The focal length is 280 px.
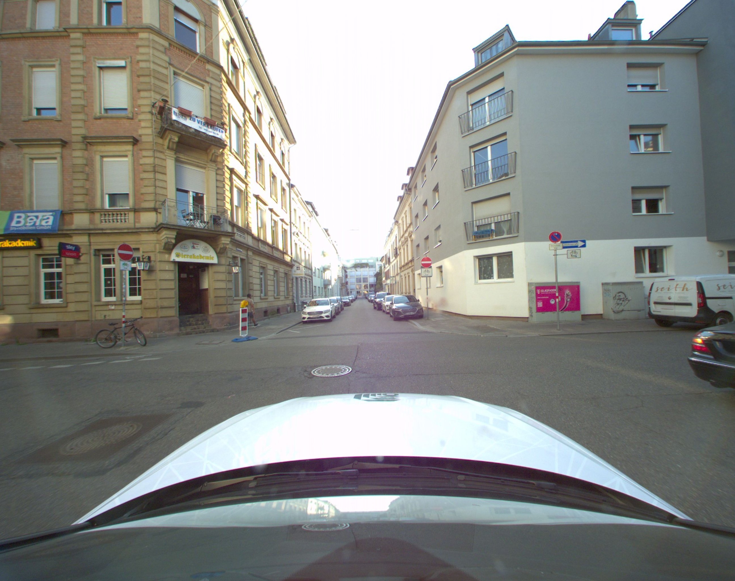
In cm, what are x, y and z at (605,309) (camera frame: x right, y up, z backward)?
(1005, -88, -1188)

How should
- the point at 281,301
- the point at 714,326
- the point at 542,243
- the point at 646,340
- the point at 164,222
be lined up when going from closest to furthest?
1. the point at 714,326
2. the point at 646,340
3. the point at 164,222
4. the point at 542,243
5. the point at 281,301

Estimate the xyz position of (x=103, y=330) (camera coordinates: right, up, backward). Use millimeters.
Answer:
(-9309, -1436, -9494)

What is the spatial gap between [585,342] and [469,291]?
20.8 feet

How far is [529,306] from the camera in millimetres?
11755

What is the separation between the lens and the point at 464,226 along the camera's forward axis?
1365cm

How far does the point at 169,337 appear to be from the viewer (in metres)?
11.3

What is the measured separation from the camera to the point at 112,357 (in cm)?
815

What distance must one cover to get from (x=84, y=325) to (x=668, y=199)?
83.3ft

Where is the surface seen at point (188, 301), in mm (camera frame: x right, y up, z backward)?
(-9025, -633, -13505)

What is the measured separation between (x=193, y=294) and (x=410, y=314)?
11340 millimetres

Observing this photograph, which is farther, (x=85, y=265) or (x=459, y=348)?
(x=85, y=265)

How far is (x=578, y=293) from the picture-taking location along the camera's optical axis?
11445 mm

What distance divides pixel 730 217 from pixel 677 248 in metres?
1.93

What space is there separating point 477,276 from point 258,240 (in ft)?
44.5

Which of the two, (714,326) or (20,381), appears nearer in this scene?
(714,326)

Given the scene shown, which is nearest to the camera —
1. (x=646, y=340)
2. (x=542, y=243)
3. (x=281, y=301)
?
(x=646, y=340)

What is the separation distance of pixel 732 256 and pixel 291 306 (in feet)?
89.1

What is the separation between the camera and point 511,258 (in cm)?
1257

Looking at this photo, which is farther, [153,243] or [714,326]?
[153,243]

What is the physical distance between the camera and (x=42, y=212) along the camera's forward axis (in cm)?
1115

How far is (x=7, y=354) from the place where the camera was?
30.3ft

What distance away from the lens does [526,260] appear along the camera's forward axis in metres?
11.8
